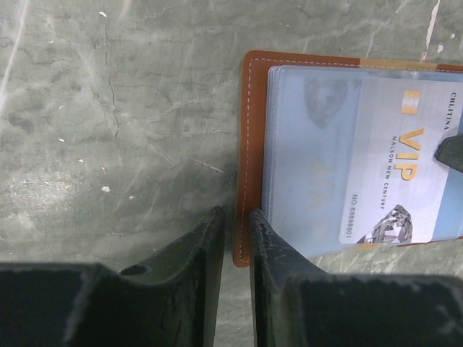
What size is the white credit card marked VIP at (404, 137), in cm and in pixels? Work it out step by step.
Actual span: about 8.5 cm
Endpoints: (388, 242), (414, 80)
Span in the image = sqrt((414 - 388)^2 + (242 - 80)^2) = 164 px
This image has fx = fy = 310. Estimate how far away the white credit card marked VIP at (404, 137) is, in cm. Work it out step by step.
Distance = focal length * actual span / span in the image = 310 * 8.5 / 164 = 16.1 cm
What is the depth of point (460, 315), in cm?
3.1
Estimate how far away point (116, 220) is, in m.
0.139
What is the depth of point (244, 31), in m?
0.129
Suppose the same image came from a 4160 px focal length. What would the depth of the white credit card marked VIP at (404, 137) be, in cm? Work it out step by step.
Distance = focal length * actual span / span in the image = 4160 * 8.5 / 164 = 215.6 cm
